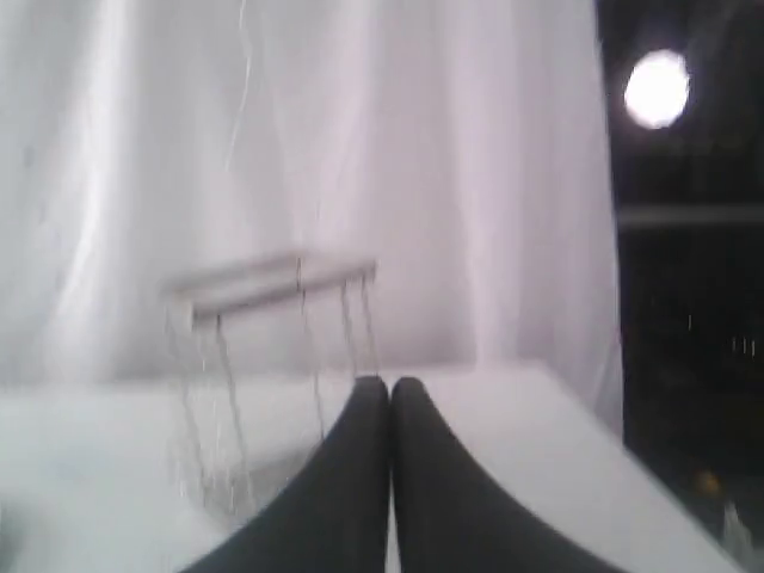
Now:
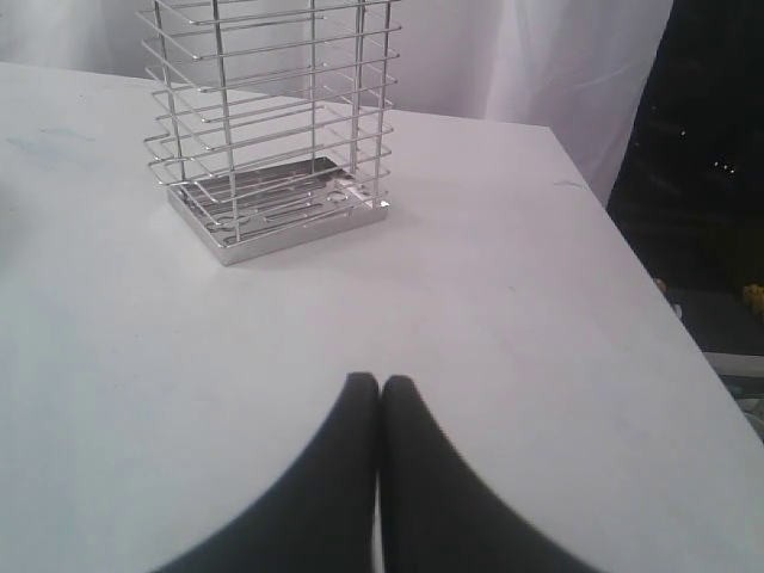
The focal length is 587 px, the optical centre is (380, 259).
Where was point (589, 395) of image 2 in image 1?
out of view
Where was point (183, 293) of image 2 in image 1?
out of view
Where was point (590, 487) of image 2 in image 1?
out of view
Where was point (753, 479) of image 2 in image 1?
out of view
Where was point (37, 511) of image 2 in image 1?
out of view
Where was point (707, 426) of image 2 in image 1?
out of view
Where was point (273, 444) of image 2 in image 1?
out of view
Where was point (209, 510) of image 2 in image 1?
out of view
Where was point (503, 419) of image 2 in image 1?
out of view
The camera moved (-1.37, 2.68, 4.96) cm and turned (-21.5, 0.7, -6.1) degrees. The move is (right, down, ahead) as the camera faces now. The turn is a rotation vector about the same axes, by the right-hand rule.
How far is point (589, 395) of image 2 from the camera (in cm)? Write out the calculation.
In image 1: out of view, so can't triangulate
Depth ≈ 36.7 cm
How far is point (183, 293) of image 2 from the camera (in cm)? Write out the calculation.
In image 1: out of view, so can't triangulate
Depth ≈ 41.6 cm
